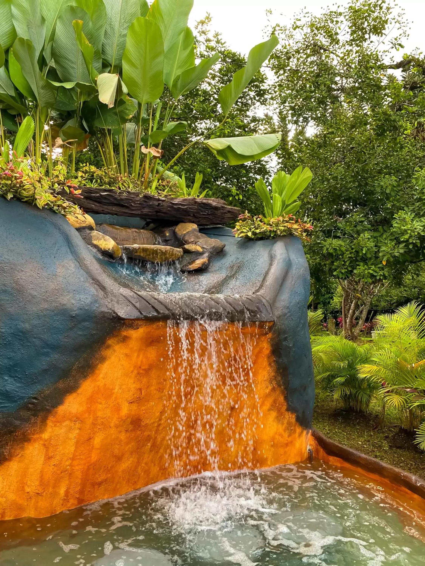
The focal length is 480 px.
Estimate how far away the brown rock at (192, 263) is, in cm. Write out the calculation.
Edge pixels: (179, 264), (209, 260)
Physical size ≈ 36.2 cm
Size in pixels = √((209 - 179)² + (264 - 260)²) = 30 px
Distance = focal length × physical size / size in pixels = 480 × 36.2 / 30 = 579.2 cm
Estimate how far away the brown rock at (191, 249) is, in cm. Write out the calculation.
Edge pixels: (181, 248), (202, 248)
Physical size ≈ 26.5 cm
Size in pixels = 202 - 181 = 21 px
Distance = focal length × physical size / size in pixels = 480 × 26.5 / 21 = 605.7 cm
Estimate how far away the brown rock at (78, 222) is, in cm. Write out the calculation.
Edge pixels: (68, 221), (94, 221)
Physical size ≈ 28.3 cm
Size in pixels = 94 - 68 = 26 px
Distance = focal length × physical size / size in pixels = 480 × 28.3 / 26 = 522.5 cm
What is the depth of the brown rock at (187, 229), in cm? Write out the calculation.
Edge pixels: (175, 235), (196, 224)
Physical size ≈ 30.3 cm
Size in pixels = √((196 - 175)² + (235 - 224)²) = 24 px
Distance = focal length × physical size / size in pixels = 480 × 30.3 / 24 = 606.0 cm
